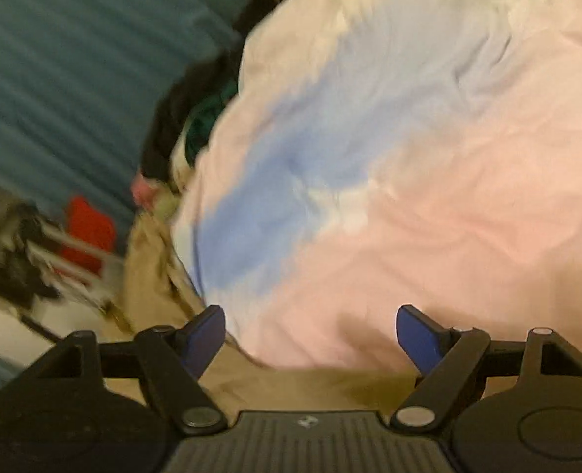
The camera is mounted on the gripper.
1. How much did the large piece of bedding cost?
The photo doesn't show what it cost, so I can't tell.
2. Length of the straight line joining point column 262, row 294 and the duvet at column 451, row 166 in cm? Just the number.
19.6
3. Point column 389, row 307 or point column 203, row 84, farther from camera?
point column 203, row 84
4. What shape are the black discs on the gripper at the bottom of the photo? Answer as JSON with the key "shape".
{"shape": "round"}
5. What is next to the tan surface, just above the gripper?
a pink-and-blue fabric
